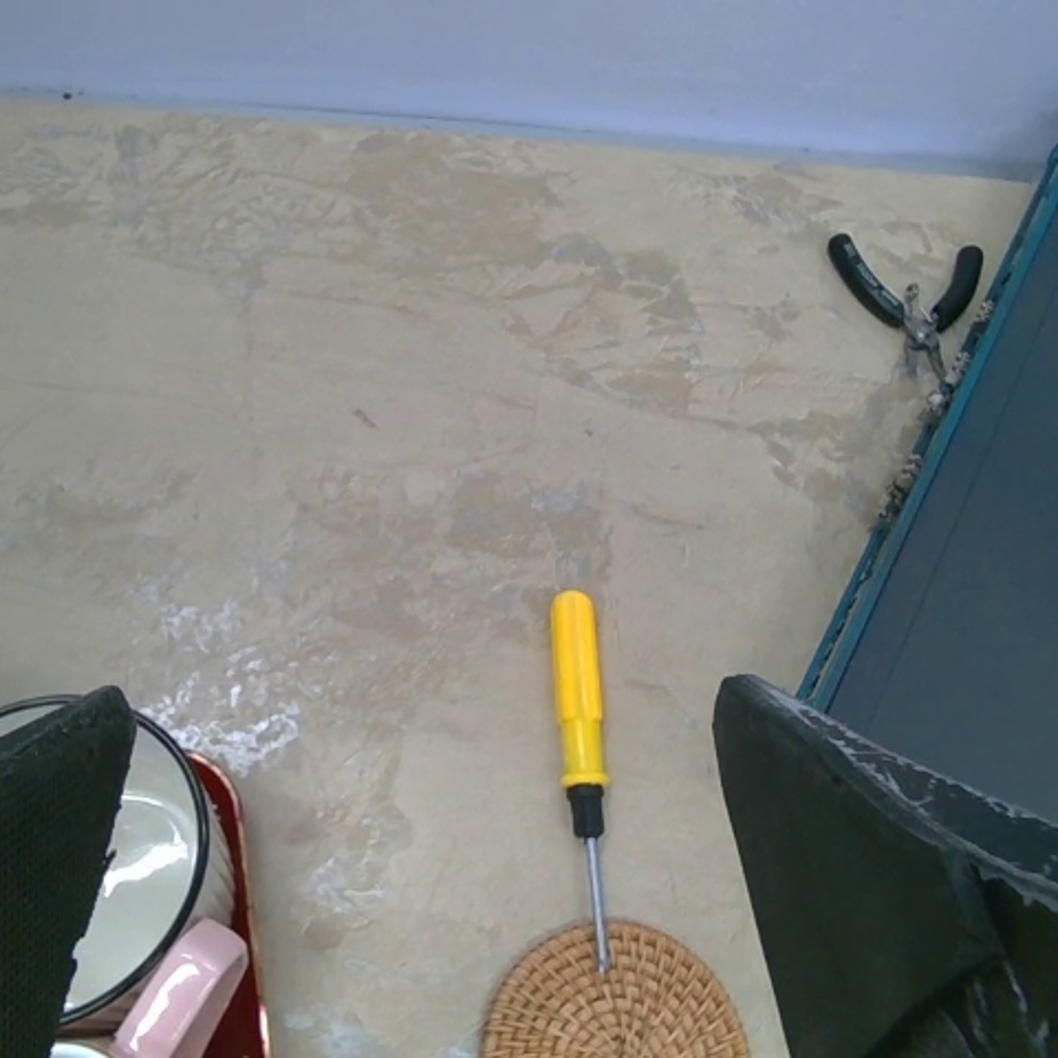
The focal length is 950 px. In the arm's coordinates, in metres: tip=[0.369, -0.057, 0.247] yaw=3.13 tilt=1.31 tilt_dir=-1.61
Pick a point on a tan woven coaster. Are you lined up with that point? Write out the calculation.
Tan woven coaster: pixel (649, 1012)
Spot straight below the gripper: (399, 891)
Error right in the image ≈ 0.091 m
Error up in the image ≈ -0.041 m
Image right, in the arm's axes = (cos(yaw), sin(yaw)) = (cos(3.13), sin(3.13)) = (-1.000, 0.012)
Image up, in the arm's axes = (-sin(yaw), cos(yaw)) = (-0.012, -1.000)
Move = error right * image right + error up * image up = 0.091 * (-1.000, 0.012) + (-0.041) * (-0.012, -1.000) = (-0.091, 0.042) m
Goal = tip + move = (0.369, -0.057) + (-0.091, 0.042) = (0.278, -0.015) m
Length of the move = sqrt((-0.091)^2 + 0.042^2) = 0.100 m
Lined up (within 0.02 m)? 0.100 >= 0.02, so no
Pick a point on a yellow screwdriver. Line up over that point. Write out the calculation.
Yellow screwdriver: pixel (571, 611)
Spot straight below the gripper: (399, 891)
Error right in the image ≈ 0.067 m
Error up in the image ≈ 0.108 m
Image right, in the arm's axes = (cos(yaw), sin(yaw)) = (cos(3.13), sin(3.13)) = (-1.000, 0.012)
Image up, in the arm's axes = (-sin(yaw), cos(yaw)) = (-0.012, -1.000)
Move = error right * image right + error up * image up = 0.067 * (-1.000, 0.012) + 0.108 * (-0.012, -1.000) = (-0.068, -0.107) m
Goal = tip + move = (0.369, -0.057) + (-0.068, -0.107) = (0.301, -0.164) m
Length of the move = sqrt((-0.068)^2 + (-0.107)^2) = 0.127 m
Lined up before moving (within 0.02 m)? 0.127 >= 0.02, so no
